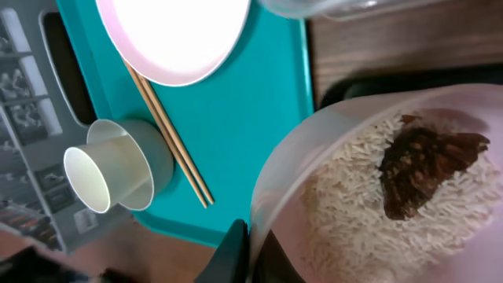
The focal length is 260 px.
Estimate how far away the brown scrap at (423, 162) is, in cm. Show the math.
Physical size ≈ 3.0 cm
Edges: (398, 134), (441, 182)
Size in the image = √((441 - 398)² + (182 - 134)²) = 64 px
Distance from the camera = focal length · physical size / size in the image = 260 · 3.0 / 64 = 12.2 cm
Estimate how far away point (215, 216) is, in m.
0.32
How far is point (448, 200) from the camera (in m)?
0.12
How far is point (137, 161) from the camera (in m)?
0.28
